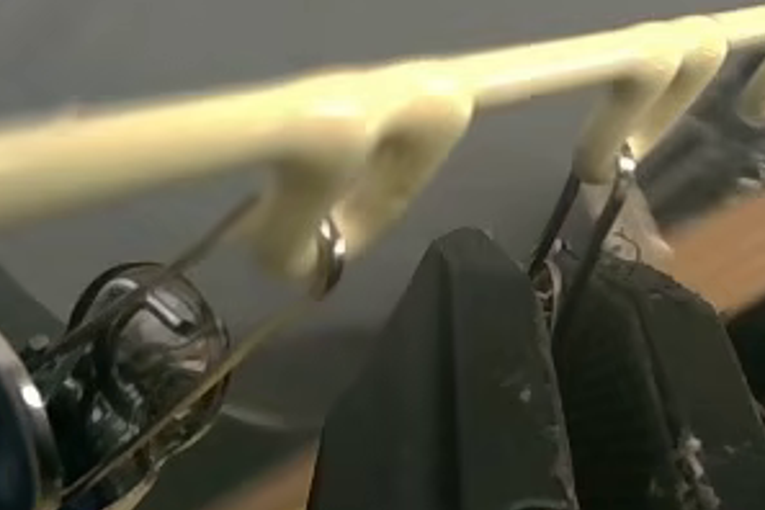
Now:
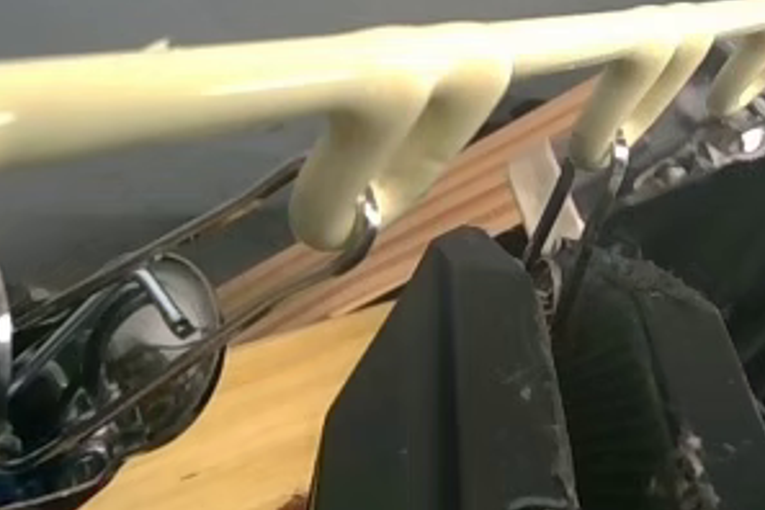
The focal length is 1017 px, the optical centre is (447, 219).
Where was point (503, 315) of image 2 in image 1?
on the gripper
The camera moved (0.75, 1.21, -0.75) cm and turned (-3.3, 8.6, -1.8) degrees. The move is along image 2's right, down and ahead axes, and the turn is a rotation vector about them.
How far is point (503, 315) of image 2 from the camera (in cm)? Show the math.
Same point in image 1: it moves with the camera, so can't triangulate
Estimated depth ≈ 7.5 cm
